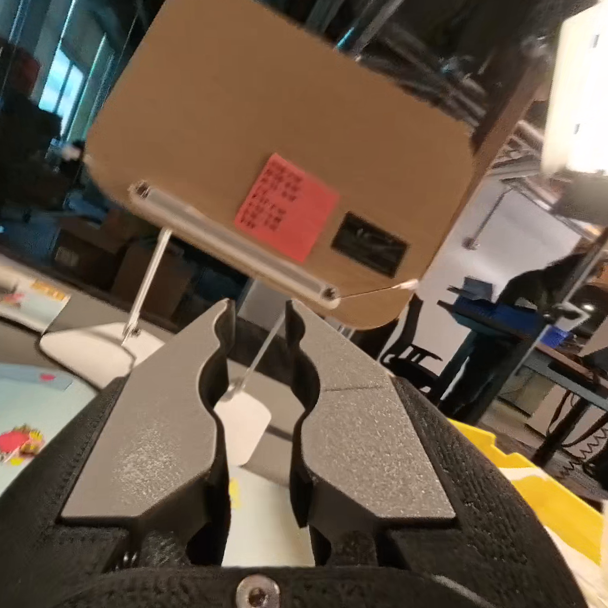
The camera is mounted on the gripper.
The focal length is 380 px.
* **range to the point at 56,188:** 4242 mm.
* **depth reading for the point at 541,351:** 2078 mm.
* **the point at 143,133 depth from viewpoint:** 350 mm.
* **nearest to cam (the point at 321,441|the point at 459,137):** The point at 321,441.
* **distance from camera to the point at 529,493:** 376 mm.
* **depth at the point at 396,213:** 395 mm.
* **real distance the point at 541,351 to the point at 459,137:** 2008 mm.
